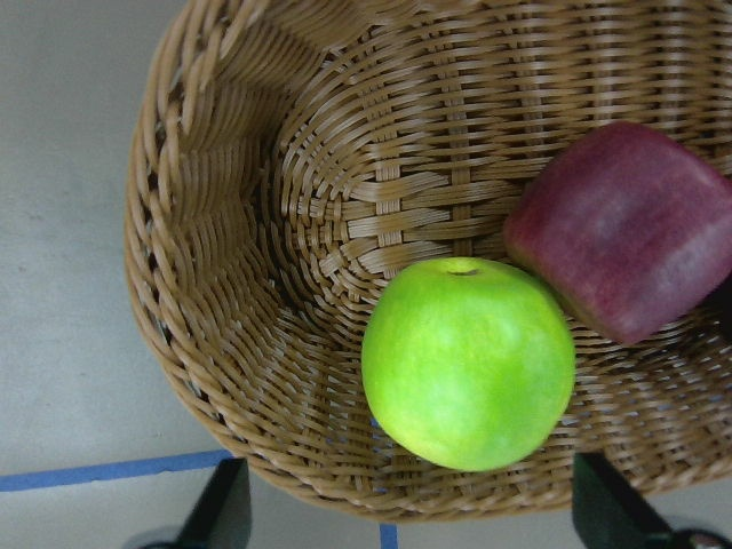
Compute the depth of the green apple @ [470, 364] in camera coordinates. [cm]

17.9 cm

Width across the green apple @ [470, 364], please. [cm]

7.8 cm

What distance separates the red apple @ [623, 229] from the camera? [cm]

17.7 cm

